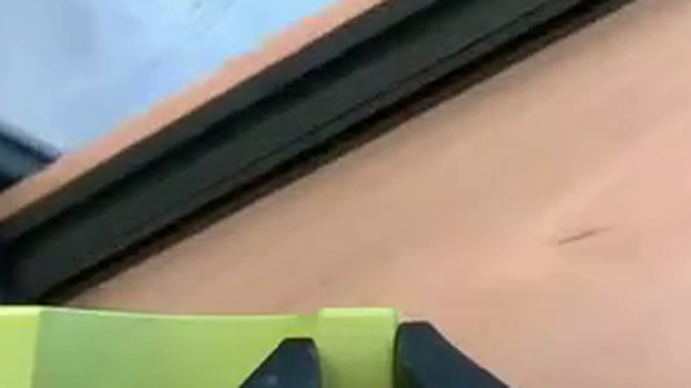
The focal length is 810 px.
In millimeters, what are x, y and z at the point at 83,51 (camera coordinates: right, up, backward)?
(-429, 234, -1293)

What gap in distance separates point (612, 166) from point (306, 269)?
73 millimetres

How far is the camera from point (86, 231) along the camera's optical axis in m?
0.201

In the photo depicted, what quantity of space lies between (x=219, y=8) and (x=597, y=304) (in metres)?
1.136

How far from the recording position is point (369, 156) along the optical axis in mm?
202

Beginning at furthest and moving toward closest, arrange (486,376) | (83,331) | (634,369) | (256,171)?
(256,171)
(634,369)
(83,331)
(486,376)

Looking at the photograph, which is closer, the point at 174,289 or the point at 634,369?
the point at 634,369

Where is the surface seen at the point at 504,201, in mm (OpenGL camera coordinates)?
(35, -2, -190)

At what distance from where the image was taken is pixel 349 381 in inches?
3.79

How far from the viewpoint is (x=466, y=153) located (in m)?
0.195

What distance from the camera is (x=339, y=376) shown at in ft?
0.316

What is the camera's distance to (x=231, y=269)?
20.3cm

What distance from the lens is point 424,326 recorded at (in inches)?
4.14

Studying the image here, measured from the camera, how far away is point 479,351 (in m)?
0.183

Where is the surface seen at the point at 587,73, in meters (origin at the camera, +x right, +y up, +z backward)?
(0.054, 0.027, -0.193)

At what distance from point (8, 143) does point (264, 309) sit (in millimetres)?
96

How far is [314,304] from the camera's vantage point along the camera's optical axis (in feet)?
0.642

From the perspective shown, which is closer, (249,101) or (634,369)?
(634,369)

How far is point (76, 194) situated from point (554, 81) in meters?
0.120

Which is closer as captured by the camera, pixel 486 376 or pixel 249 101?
pixel 486 376

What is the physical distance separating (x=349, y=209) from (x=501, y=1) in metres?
0.059

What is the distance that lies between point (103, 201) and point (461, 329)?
94 mm

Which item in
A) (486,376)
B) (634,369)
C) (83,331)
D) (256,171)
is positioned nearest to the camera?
(486,376)
